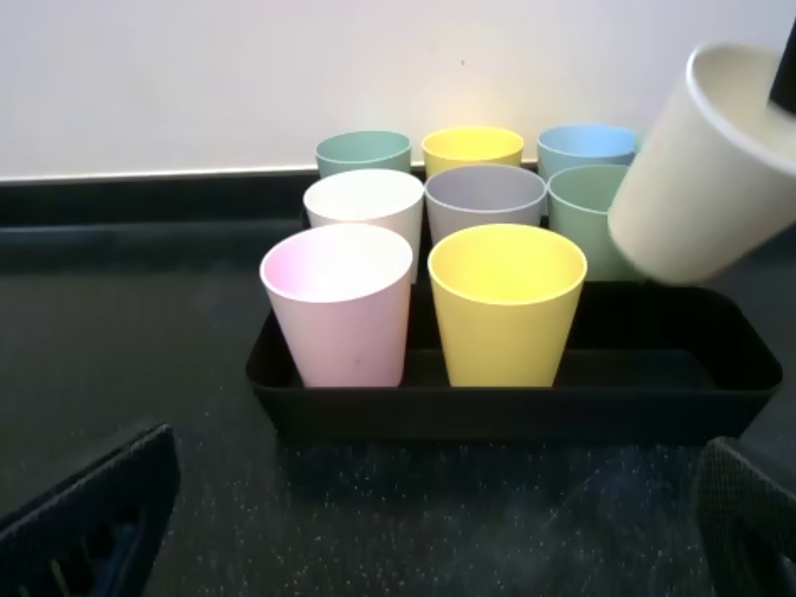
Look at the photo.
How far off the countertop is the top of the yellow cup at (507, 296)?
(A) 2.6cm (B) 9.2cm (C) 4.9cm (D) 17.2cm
(B) 9.2cm
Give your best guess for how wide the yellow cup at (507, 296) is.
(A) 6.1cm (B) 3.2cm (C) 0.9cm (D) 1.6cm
(A) 6.1cm
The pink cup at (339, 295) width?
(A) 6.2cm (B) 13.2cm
(A) 6.2cm
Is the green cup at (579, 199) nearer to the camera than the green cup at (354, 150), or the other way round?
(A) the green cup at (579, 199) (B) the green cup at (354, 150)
(A) the green cup at (579, 199)
